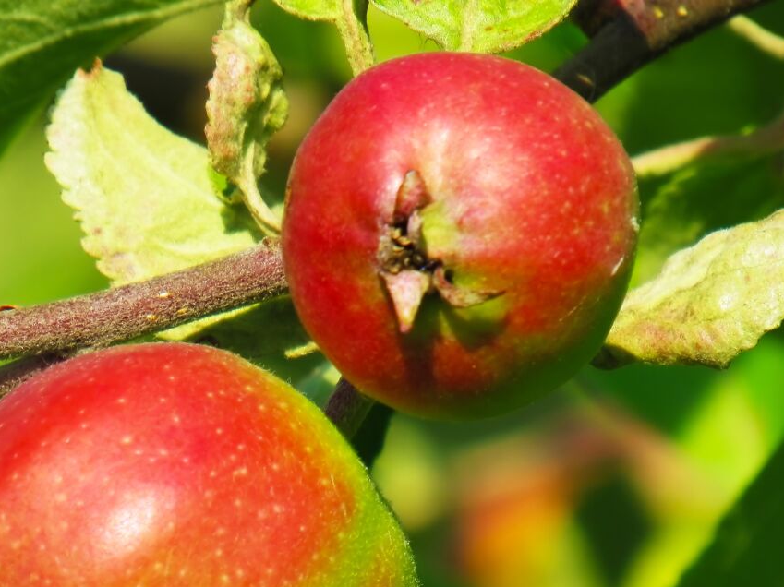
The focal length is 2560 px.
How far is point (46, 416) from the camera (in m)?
0.203
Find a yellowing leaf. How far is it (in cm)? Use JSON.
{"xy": [732, 287], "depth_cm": 20.4}
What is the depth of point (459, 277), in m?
0.192
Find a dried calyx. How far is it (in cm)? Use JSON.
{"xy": [415, 258], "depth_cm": 19.2}
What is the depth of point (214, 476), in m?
0.200
